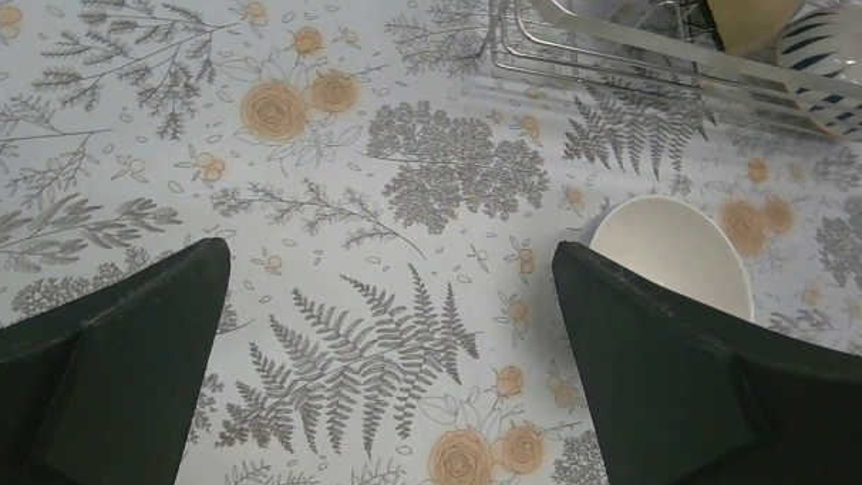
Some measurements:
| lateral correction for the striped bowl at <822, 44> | right |
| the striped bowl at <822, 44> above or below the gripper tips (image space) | above |
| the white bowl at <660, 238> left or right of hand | right |
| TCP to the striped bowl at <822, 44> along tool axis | 275 mm |
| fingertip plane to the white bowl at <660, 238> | 124 mm |
